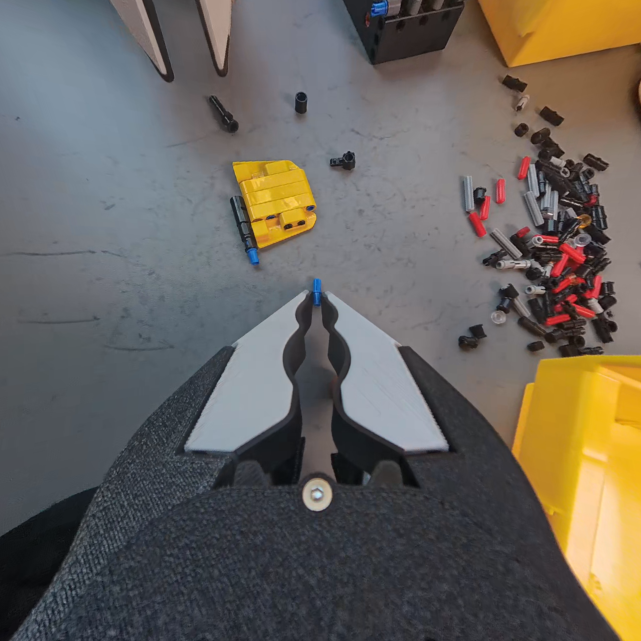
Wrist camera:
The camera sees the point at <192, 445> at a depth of 6cm.
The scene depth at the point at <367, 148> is 17cm.
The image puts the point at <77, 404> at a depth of 13cm.
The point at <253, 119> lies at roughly 17cm from the camera.
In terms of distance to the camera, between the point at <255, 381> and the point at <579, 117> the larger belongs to the point at <579, 117>.
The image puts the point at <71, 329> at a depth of 14cm.
